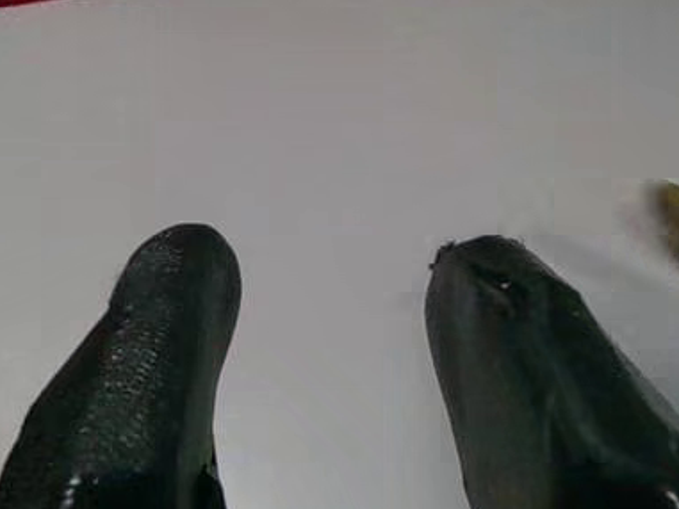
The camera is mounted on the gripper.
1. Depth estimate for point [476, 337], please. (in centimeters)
8.4cm
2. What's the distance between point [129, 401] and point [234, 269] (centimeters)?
3.2cm
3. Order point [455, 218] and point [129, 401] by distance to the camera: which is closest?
Point [129, 401]
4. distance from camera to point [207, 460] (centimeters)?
7.4cm
